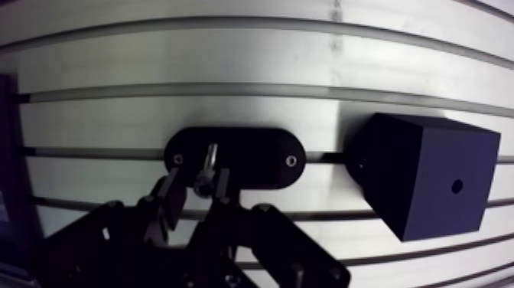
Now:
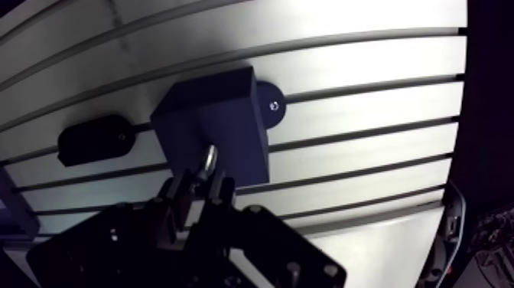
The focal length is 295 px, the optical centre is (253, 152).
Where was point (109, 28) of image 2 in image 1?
[323, 18]
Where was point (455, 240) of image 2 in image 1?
out of view
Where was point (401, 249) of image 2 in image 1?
out of view
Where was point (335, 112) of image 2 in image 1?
hidden
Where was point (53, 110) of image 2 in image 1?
[172, 94]
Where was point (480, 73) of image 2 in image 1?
hidden
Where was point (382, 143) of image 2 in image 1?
[500, 214]
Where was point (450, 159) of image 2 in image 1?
out of view
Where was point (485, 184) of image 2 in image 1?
out of view
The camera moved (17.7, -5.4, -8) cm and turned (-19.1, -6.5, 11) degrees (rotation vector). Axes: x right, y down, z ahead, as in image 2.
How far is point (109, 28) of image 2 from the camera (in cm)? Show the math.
In image 1: (323, 18)
Lens distortion: too large to triangulate
Estimated depth ≈ 22.6 cm
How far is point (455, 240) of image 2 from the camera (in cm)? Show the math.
In image 1: out of view, so can't triangulate
Estimated depth ≈ 34.5 cm
